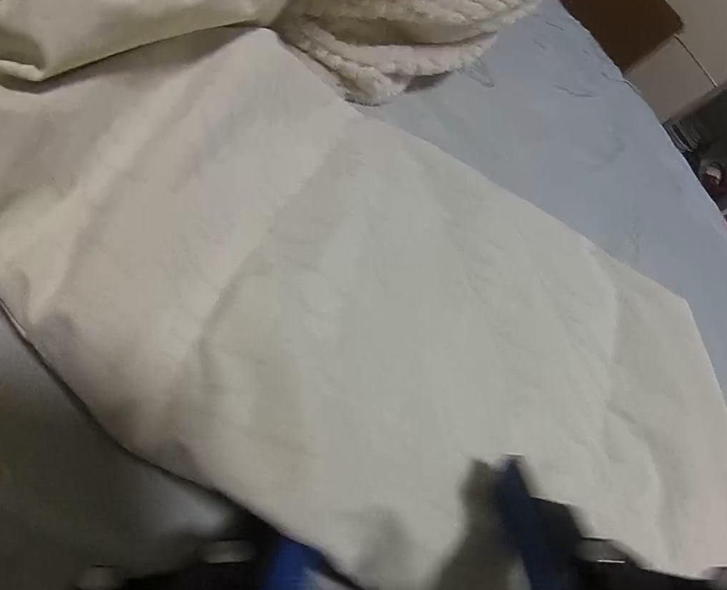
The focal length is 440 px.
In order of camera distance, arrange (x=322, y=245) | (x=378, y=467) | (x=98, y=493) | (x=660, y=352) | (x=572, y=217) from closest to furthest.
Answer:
(x=98, y=493) → (x=378, y=467) → (x=322, y=245) → (x=660, y=352) → (x=572, y=217)

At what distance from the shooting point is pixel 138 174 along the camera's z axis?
0.120m

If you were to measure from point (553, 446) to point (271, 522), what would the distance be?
0.328ft

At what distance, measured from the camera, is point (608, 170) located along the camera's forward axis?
39.1cm

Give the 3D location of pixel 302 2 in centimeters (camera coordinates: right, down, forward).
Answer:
(-3.5, -14.9, 18.6)

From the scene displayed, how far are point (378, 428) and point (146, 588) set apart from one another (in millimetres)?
76

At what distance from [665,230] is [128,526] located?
52.8 centimetres

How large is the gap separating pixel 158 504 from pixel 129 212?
81mm

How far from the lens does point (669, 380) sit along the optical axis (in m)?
0.167

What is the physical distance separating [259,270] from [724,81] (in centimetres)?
146.2

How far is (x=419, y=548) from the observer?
4.16 inches

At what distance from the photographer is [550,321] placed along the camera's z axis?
164 mm

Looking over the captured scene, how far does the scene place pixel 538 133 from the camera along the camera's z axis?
346 mm

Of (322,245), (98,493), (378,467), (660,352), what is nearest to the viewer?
(98,493)

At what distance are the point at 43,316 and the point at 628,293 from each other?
0.232m

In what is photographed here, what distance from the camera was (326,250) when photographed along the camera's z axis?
14.4 cm

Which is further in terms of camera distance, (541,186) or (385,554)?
(541,186)

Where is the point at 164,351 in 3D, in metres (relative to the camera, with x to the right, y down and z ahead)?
(-0.052, 0.013, 0.104)

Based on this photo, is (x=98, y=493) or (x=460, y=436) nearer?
(x=98, y=493)

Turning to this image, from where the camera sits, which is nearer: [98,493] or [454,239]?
[98,493]

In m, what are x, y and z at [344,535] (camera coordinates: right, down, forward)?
(-0.006, 0.060, 0.099)

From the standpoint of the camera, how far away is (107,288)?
0.103 meters

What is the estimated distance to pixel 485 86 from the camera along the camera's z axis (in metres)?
0.346
